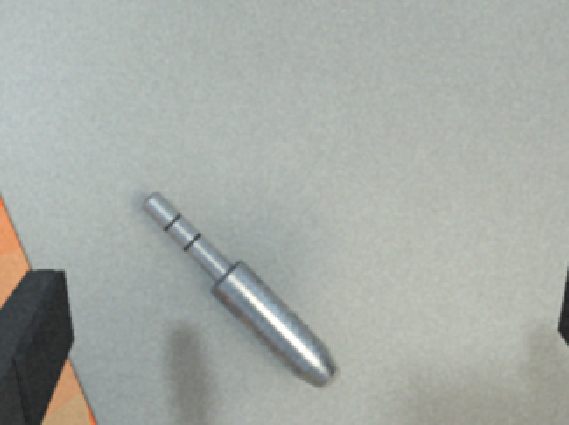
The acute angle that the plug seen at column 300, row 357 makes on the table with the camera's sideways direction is 45°.
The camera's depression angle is 80°.
